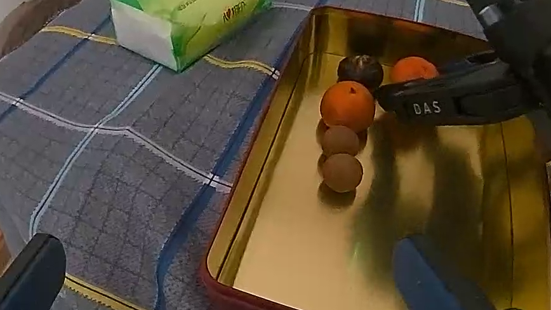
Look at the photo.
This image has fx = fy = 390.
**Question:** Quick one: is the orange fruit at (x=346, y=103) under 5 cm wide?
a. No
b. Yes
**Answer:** b

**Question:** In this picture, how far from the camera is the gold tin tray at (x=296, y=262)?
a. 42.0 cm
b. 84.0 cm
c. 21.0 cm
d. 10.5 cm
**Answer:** c

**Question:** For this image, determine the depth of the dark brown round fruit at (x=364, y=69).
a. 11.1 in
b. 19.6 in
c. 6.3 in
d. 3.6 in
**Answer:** a

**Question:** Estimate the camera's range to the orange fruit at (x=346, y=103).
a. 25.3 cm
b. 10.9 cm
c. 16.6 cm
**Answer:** a

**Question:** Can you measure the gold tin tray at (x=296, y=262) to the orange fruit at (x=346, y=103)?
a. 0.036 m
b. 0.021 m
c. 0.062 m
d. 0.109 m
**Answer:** d

